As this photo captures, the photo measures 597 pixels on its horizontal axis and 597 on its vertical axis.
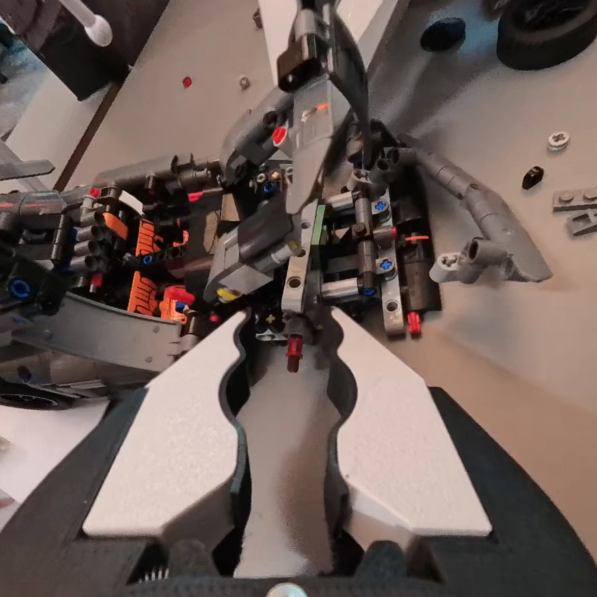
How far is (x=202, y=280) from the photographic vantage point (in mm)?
164

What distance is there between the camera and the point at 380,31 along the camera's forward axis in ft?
0.536

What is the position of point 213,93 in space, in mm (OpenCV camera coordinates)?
(-68, -156, 318)

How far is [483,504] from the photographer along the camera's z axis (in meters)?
0.062

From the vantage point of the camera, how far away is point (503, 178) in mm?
181

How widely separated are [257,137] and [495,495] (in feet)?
0.466

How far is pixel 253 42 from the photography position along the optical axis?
32.8 centimetres

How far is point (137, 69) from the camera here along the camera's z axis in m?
0.395

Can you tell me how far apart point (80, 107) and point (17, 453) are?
355 millimetres

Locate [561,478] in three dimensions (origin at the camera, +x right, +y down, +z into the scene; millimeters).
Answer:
(87, 61, 117)

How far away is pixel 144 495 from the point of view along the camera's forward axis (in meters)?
0.062

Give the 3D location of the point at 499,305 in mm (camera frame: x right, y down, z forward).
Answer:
(81, 5, 154)

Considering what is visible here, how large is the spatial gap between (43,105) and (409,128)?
44.3cm

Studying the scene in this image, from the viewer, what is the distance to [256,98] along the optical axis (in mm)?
290

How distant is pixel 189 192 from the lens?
197mm

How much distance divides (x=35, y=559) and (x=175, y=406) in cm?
3.8
